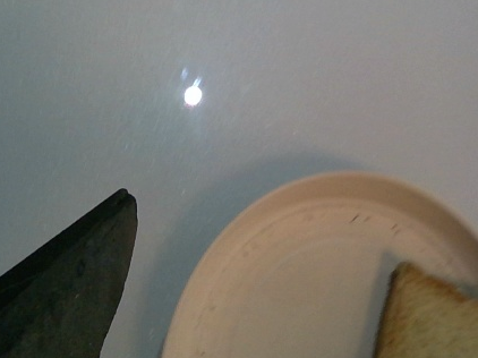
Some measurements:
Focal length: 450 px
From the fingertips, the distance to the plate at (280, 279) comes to 7.0 inches.
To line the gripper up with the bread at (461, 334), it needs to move 3.7 inches right.
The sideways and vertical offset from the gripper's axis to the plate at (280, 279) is 0.3 inches left and 5.7 inches down.
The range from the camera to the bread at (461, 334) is 9.8 inches.
